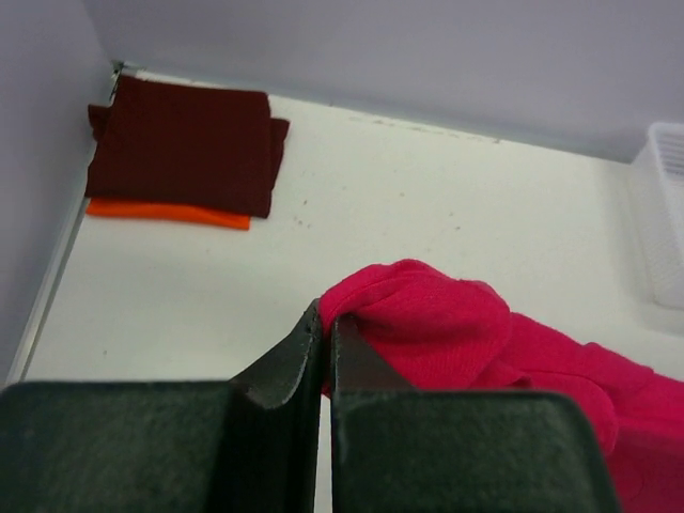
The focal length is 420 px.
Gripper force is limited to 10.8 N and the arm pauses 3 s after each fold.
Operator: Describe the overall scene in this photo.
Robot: A dark gripper is holding or touching a bright pinkish-red cloth above a white surface. A folded dark maroon cloth lies on top of an orange one in the far left corner, and part of a white plastic basket shows at the right. Pale walls border the surface.
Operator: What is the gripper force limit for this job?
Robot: 10.8 N
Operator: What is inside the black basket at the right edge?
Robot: The basket is white, not black
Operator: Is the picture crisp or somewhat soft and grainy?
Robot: Somewhat soft and grainy
Operator: Tell me if the folded orange t-shirt seen at x=171, y=214 is beyond 18 in from the camera. True or false?
Robot: True.
